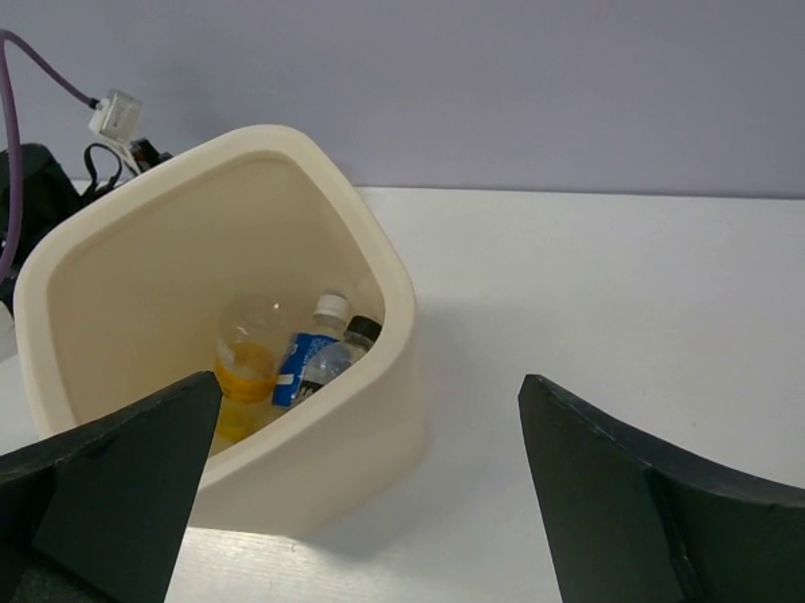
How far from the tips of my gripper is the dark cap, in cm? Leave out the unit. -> 29.3
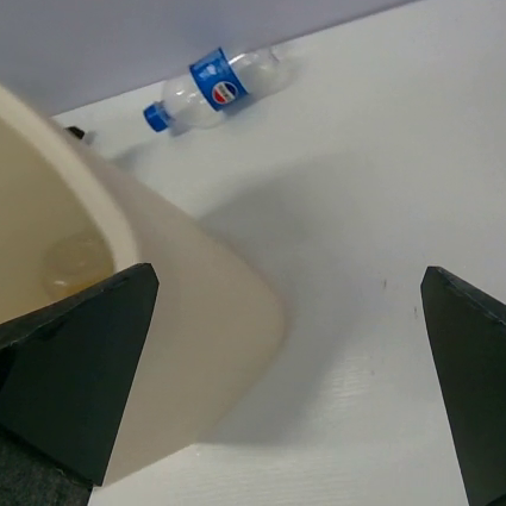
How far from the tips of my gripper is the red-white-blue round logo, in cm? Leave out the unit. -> 38.5
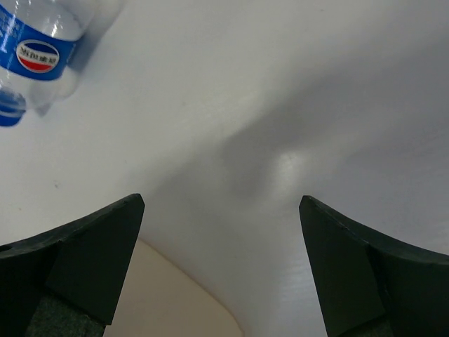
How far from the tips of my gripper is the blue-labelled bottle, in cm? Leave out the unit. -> 17.5
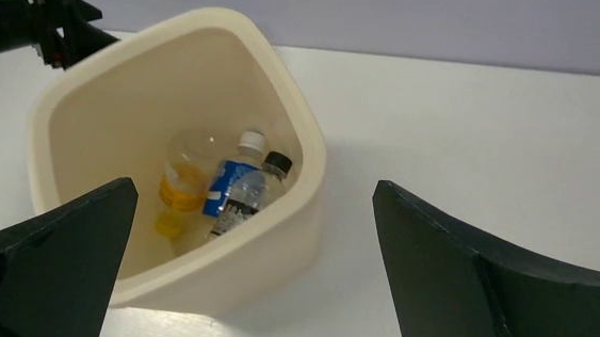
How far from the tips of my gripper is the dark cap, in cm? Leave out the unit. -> 31.0
